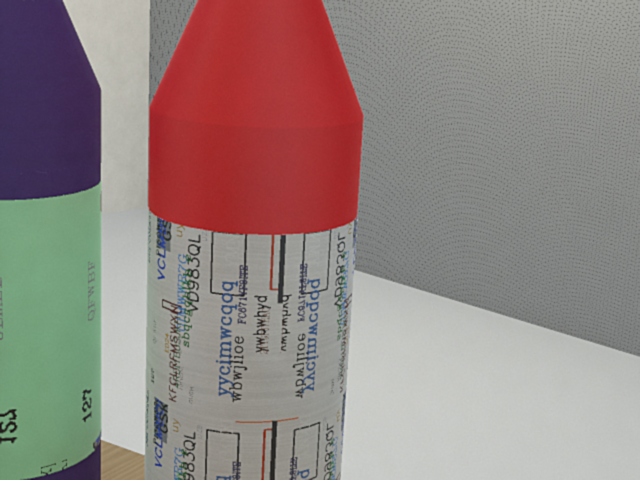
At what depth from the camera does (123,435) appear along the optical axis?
2184 millimetres

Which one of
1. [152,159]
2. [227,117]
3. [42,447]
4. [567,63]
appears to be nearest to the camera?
[227,117]

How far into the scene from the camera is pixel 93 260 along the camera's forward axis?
0.412m

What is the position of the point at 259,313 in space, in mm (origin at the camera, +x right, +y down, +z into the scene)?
(-20, 25, 357)

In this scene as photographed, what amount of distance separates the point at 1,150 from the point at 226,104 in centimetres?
8.8

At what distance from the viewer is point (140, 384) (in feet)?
8.021

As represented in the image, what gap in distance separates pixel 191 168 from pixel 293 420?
9.6 cm

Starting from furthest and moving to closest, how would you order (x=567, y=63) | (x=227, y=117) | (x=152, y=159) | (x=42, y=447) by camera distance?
(x=567, y=63) → (x=42, y=447) → (x=152, y=159) → (x=227, y=117)

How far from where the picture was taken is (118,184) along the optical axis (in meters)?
4.009

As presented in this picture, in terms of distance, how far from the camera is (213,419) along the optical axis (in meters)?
0.368

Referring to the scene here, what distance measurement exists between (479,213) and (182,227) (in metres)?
2.769

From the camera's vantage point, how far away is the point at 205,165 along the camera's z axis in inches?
13.64

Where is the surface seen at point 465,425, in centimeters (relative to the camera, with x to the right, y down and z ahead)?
(31.9, 40.7, 232.2)

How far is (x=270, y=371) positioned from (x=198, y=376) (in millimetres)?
25

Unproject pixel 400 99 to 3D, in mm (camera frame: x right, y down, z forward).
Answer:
(244, -426, 3209)

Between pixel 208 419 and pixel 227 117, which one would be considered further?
pixel 208 419

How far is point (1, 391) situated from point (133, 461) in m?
0.130

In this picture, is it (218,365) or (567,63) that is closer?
(218,365)

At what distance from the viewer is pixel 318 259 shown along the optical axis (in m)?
0.361

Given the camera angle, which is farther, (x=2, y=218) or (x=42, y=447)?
(x=42, y=447)

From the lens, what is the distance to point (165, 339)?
37.2 centimetres

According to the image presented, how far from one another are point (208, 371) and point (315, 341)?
0.038m

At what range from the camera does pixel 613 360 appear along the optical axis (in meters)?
2.763
